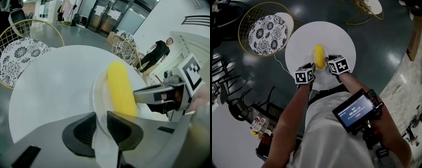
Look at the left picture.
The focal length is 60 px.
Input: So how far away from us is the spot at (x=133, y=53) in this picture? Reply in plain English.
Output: Estimated at 19.2 inches.
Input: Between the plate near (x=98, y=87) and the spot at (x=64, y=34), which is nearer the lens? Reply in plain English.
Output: Should be the plate near (x=98, y=87).
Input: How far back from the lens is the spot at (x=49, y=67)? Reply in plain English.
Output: Around 4.3 inches.
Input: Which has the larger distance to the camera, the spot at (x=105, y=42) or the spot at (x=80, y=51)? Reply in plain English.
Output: The spot at (x=105, y=42) lies farther out.
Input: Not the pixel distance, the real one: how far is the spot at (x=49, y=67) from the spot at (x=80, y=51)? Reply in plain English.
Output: My estimate is 4.9 inches.
